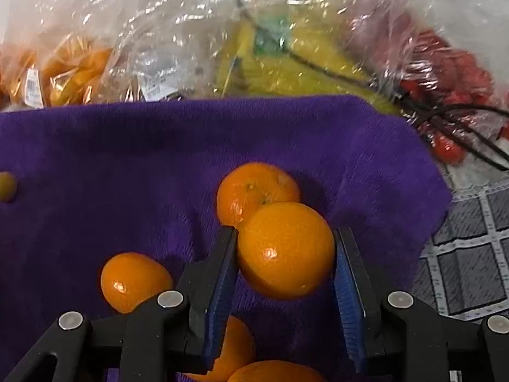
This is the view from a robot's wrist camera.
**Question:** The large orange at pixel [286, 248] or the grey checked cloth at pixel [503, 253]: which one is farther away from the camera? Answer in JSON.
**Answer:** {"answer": "grey checked cloth"}

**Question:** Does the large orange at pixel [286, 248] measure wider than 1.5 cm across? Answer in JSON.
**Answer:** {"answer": true}

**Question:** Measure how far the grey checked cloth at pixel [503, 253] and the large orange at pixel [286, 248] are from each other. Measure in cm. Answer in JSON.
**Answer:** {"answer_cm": 13.0}

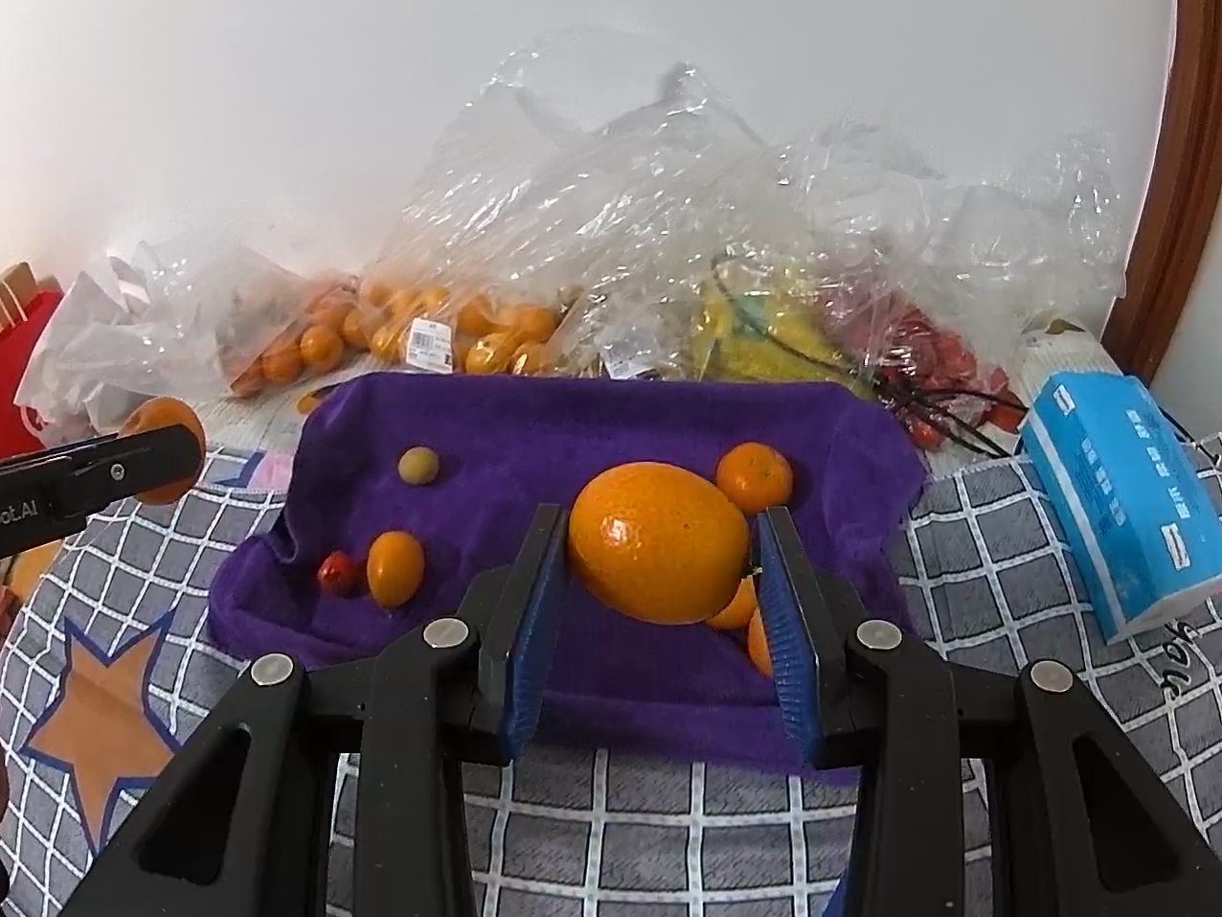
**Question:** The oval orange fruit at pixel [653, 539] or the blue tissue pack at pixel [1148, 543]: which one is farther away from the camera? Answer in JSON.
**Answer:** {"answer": "blue tissue pack"}

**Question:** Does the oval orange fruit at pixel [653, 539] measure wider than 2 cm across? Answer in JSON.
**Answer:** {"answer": true}

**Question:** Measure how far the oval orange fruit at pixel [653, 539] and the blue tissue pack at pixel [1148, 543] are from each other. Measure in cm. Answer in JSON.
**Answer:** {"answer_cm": 27.0}

